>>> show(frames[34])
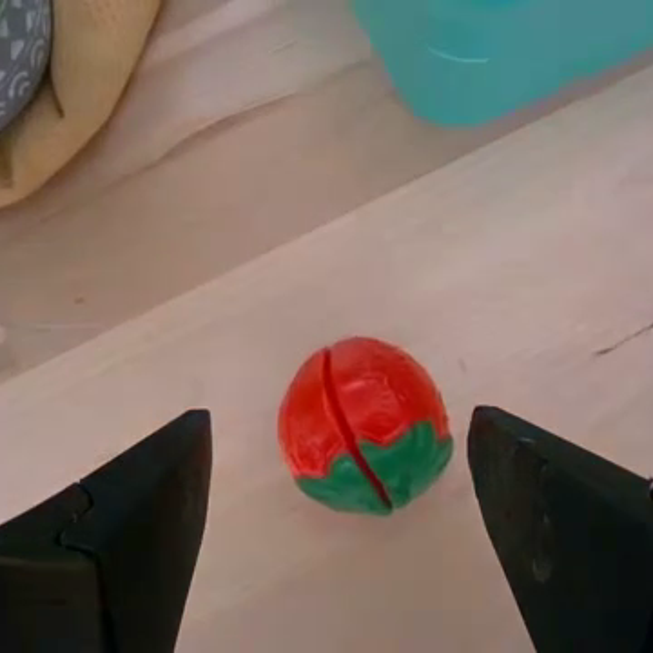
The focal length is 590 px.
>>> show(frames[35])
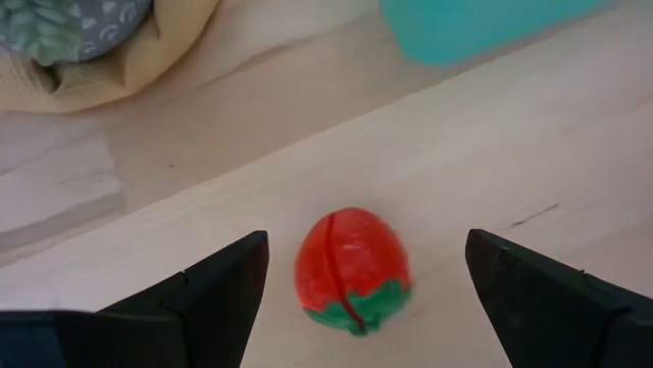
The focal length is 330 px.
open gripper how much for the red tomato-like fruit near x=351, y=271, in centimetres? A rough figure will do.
5 centimetres
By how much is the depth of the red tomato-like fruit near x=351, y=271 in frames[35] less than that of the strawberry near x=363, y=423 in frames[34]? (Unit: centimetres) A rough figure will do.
3 centimetres
